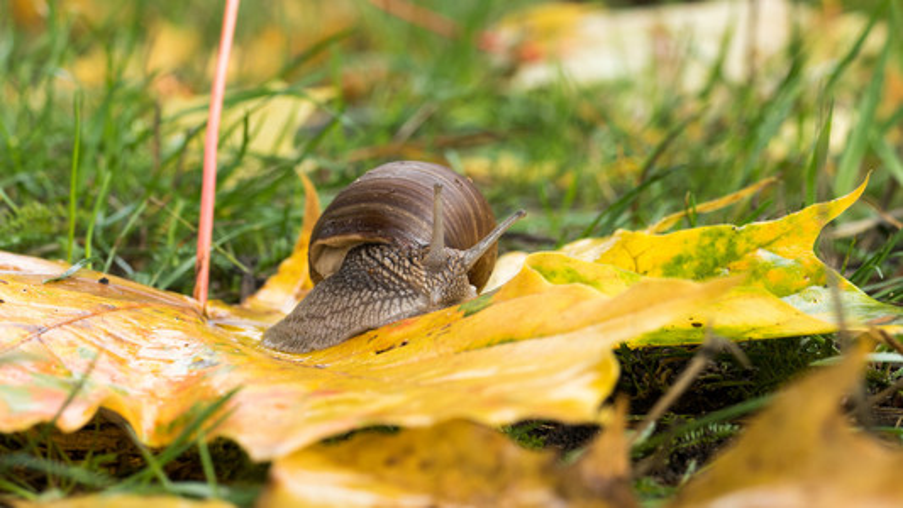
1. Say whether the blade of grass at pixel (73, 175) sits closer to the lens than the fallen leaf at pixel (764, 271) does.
no
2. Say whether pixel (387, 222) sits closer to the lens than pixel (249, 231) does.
yes
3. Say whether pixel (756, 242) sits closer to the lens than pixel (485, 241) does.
yes
